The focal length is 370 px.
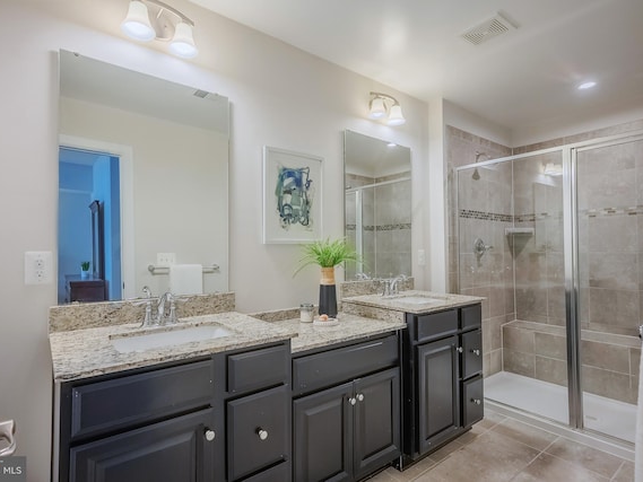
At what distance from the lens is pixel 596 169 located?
113 inches

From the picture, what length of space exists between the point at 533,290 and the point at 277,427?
2833 millimetres

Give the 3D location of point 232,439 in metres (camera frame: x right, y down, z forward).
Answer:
(-0.32, 0.72, 1.32)

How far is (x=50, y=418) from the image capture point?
144 cm

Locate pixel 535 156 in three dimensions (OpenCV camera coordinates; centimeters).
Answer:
(165, -66, 289)

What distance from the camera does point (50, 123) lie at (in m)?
1.48

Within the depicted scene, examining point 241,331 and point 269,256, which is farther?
point 269,256

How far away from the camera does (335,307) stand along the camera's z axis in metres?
2.13

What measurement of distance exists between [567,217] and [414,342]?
153cm

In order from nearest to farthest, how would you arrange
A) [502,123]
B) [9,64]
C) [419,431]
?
1. [9,64]
2. [419,431]
3. [502,123]

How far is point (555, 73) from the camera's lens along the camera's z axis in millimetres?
2620

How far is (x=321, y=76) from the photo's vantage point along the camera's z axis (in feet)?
7.82

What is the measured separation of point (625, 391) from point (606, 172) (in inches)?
65.5

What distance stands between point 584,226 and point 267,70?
8.40 feet

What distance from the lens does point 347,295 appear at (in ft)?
8.08

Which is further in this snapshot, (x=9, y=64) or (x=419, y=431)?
(x=419, y=431)

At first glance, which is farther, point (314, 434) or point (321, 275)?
point (321, 275)

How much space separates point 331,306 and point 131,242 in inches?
43.4

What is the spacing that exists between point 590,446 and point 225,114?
293 centimetres

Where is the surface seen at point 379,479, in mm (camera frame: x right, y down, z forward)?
(301, 1252, 1936)

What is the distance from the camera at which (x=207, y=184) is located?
1880mm

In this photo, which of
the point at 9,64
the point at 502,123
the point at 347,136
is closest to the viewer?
the point at 9,64

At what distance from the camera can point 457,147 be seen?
3.18m
